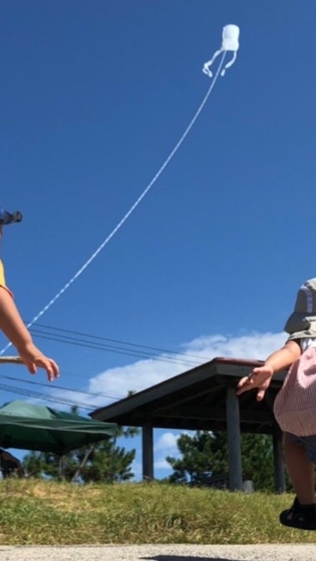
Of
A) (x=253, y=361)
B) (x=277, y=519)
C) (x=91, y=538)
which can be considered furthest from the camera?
(x=253, y=361)

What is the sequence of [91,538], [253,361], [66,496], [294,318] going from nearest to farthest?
[294,318] → [91,538] → [66,496] → [253,361]

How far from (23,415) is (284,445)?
10.9m

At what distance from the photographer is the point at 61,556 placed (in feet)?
9.66

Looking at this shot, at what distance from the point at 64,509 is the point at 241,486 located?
857 centimetres

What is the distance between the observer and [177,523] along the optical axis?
4.97m

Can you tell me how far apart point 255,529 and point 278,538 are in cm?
21

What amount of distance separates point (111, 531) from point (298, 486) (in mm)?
2052

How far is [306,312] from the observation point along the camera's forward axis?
3.31 m

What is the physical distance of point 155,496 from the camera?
773 cm

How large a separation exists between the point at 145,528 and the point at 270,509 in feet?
6.62

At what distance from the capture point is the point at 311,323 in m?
3.18

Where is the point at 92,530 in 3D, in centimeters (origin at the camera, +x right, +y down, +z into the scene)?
(-41, 159, 478)

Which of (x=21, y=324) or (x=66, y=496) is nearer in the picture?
(x=21, y=324)

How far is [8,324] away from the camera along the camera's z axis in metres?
2.53

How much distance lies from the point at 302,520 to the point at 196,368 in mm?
11842

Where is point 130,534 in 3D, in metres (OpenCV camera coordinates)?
(-0.17, 1.55, 4.59)

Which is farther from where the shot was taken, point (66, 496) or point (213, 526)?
point (66, 496)

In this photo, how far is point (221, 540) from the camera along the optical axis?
4474mm

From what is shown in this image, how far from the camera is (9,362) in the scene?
282 centimetres

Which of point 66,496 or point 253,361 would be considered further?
point 253,361

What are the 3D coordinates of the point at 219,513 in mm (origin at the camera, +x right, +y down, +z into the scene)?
(444, 1671, 5421)
